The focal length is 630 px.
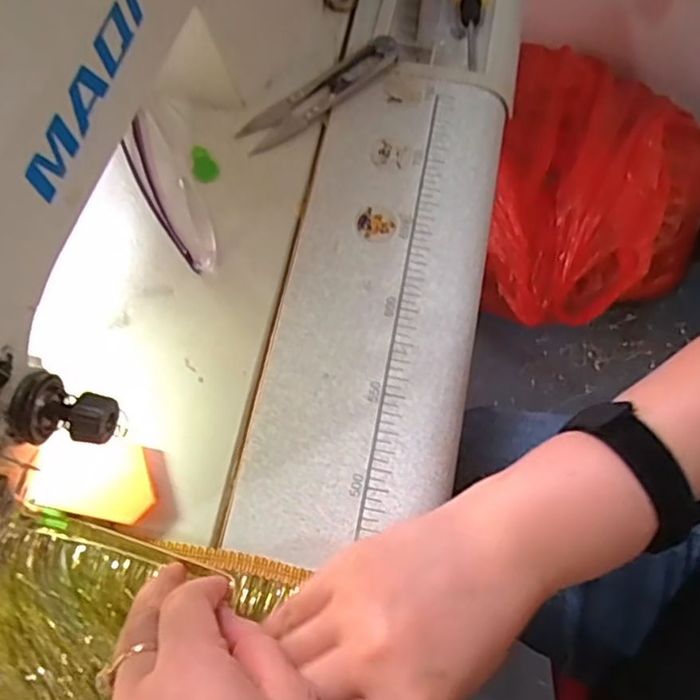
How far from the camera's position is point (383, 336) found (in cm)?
35.4

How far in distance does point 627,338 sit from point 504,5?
794mm

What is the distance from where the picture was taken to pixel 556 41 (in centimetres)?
104.8

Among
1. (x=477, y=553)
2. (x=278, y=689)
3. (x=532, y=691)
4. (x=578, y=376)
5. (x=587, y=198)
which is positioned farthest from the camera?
(x=578, y=376)

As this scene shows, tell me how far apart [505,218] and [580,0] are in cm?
40.5

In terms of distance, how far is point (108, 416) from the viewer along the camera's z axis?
0.21 meters

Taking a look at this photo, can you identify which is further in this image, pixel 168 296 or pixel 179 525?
pixel 168 296

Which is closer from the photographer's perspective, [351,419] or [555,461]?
[555,461]

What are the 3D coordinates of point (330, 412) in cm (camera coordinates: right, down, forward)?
(-1.1, 3.4, 33.9)

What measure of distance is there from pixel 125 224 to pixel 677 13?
0.97 metres

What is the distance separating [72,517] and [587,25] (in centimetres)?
106.1

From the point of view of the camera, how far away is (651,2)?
956mm

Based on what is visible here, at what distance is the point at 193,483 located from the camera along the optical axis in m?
0.33

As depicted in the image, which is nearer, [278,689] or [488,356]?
[278,689]

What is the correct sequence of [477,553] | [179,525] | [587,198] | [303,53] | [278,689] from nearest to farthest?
[278,689] < [477,553] < [179,525] < [303,53] < [587,198]

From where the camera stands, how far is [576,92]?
3.316 ft

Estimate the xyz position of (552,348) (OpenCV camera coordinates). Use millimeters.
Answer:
(354, -3, 1105)

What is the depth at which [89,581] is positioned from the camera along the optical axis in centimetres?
30.9

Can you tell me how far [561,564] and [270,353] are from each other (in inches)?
7.07

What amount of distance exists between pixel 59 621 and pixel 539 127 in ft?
2.94

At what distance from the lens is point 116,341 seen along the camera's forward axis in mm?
351

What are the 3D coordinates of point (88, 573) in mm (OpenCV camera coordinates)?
(-128, 110, 310)

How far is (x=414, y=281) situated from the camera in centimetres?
36.6
